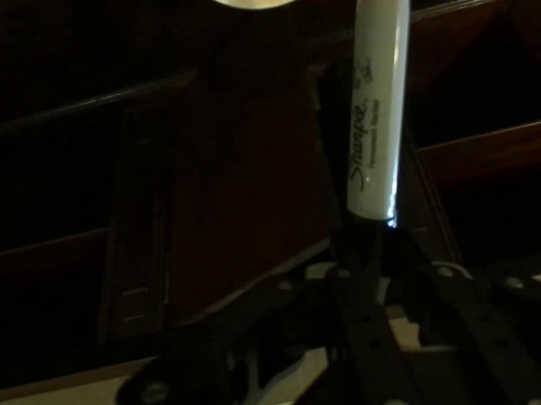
Need depth of the marker at 378,112 from the camera. Round it.
about 0.14m
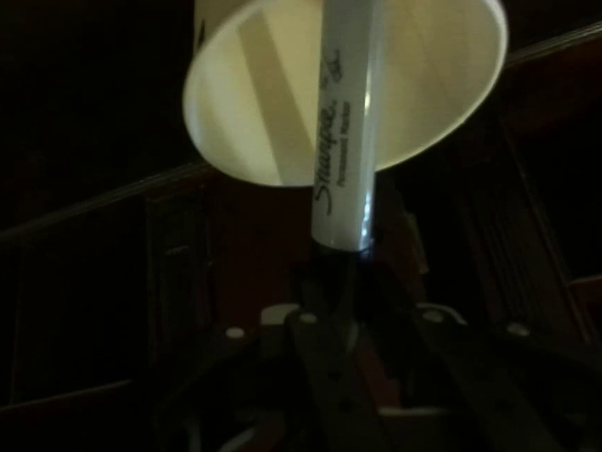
Need depth of the marker at 349,117 from the camera. Round it.
about 0.14m
